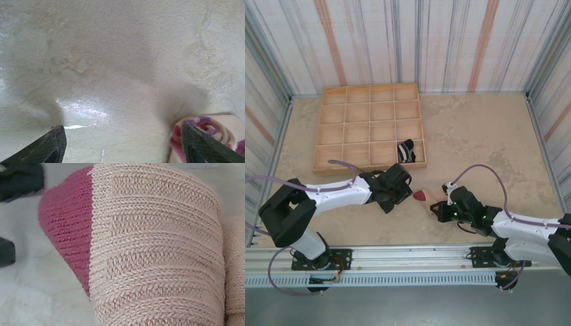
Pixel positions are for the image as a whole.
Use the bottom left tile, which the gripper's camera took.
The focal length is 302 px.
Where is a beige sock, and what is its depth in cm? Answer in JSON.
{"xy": [160, 278], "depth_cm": 8.1}
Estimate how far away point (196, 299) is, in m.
0.083
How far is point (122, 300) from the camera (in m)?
0.079
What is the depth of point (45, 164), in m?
0.204
